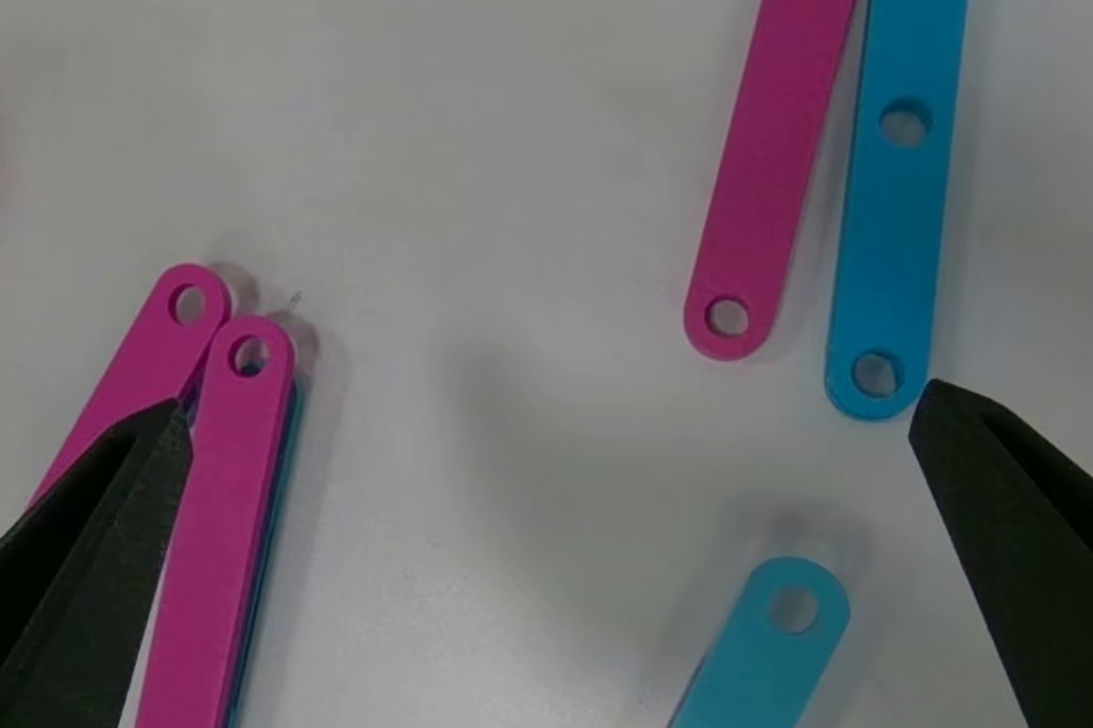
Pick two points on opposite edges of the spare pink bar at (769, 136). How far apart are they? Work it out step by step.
Real span ≈ 1.8 cm
Endpoints: (729, 127), (819, 149)
Span in pixels = √((819 - 729)² + (149 - 127)²) = 93 px
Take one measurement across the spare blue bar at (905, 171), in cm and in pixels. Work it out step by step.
Real span ≈ 1.9 cm
Endpoints: (848, 165), (948, 177)
Span in pixels = √((948 - 848)² + (177 - 165)²) = 101 px
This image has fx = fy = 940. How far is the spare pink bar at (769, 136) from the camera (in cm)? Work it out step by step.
Depth = focal length × real span / span in pixels = 940 × 1.8 / 93 = 18.2 cm
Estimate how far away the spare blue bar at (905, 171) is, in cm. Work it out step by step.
Depth = focal length × real span / span in pixels = 940 × 1.9 / 101 = 17.7 cm
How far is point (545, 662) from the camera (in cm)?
20.1
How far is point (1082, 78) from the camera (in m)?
0.185
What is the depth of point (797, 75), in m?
0.189
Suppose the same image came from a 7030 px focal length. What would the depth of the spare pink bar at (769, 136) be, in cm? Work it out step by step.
Depth = focal length × real span / span in pixels = 7030 × 1.8 / 93 = 136.1 cm
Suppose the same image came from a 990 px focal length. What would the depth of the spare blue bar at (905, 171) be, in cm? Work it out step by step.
Depth = focal length × real span / span in pixels = 990 × 1.9 / 101 = 18.6 cm
